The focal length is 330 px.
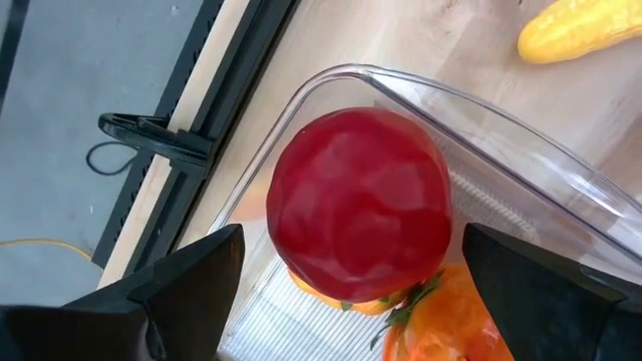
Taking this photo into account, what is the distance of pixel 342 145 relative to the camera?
9.8cm

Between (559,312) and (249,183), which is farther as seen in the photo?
(249,183)

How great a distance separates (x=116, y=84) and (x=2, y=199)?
76.4 centimetres

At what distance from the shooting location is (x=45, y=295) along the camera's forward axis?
4.561 ft

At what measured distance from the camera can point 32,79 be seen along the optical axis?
1.23m

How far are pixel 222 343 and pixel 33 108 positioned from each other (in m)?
1.51

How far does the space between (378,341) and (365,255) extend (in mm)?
158

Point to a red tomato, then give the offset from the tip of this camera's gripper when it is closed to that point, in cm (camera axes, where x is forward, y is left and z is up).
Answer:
(362, 206), offset (-1.6, -0.1, 1.3)

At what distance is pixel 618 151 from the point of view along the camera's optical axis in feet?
0.59

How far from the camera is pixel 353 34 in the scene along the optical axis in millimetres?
197

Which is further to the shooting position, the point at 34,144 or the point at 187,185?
the point at 34,144

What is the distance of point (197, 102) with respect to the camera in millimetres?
215

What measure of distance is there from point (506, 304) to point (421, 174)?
0.04 m

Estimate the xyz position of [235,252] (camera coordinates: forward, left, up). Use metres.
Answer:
(0.098, 0.027, -0.021)

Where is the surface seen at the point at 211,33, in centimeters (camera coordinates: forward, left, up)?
(21.1, 7.4, 9.8)

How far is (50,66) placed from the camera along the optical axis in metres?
1.21

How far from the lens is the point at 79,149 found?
123.8 cm

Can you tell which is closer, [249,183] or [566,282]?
[566,282]
